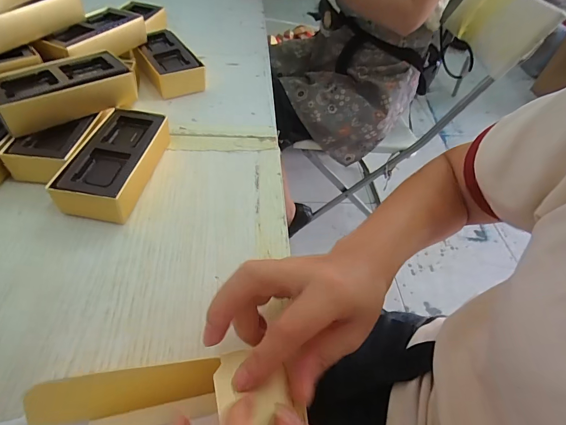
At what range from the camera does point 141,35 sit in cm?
40.3

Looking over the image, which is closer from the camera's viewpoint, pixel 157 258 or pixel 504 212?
pixel 157 258

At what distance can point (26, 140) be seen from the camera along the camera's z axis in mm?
282

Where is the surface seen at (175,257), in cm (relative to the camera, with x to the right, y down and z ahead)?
(-8.6, 3.5, 26.5)

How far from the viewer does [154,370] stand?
187 millimetres

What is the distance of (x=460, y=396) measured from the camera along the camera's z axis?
0.29 metres

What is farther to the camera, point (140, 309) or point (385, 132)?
point (385, 132)

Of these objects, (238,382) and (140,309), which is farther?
(140,309)

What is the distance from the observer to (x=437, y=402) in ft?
1.02

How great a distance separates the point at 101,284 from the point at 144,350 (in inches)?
2.47

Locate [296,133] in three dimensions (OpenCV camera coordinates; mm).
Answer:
(28, -189, 822)

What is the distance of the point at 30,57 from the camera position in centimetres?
30.4

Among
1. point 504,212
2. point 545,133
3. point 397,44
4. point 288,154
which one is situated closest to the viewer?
point 545,133

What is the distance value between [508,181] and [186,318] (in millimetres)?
266

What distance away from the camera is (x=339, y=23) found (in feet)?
2.69

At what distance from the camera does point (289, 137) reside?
82.0 centimetres

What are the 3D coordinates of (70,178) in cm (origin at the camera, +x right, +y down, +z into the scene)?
(-17.1, -2.7, 26.3)

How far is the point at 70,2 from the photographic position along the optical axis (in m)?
0.35

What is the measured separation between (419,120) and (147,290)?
5.984ft

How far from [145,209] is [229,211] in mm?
73

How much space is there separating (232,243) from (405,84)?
0.70 metres

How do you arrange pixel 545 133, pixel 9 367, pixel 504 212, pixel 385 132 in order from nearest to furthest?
1. pixel 9 367
2. pixel 545 133
3. pixel 504 212
4. pixel 385 132

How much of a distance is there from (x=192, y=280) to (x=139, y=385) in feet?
0.27
